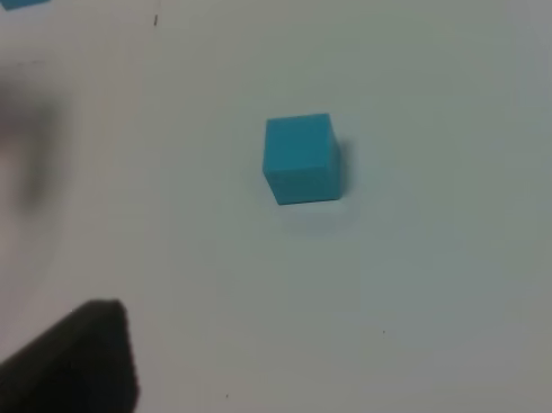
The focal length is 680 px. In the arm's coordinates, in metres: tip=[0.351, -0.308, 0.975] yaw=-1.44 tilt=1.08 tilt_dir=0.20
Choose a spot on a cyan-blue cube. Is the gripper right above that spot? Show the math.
Cyan-blue cube: at (301, 158)
Going straight down, the gripper lands: below the image
Gap right in the image ≈ -0.064 m
Gap up in the image ≈ 0.202 m
Image right, in the arm's axes = (cos(yaw), sin(yaw)) = (cos(-1.44), sin(-1.44)) = (0.130, -0.991)
Image up, in the arm's axes = (-sin(yaw), cos(yaw)) = (0.991, 0.130)
Move = gap right * image right + gap up * image up = -0.064 * (0.130, -0.991) + 0.202 * (0.991, 0.130) = (0.192, 0.090) m
Goal = tip + move = (0.351, -0.308) + (0.192, 0.090) = (0.543, -0.218) m
Length of the move = sqrt(0.192^2 + 0.090^2) = 0.212 m
Lined up (within 0.02 m)? 0.212 >= 0.02, so no
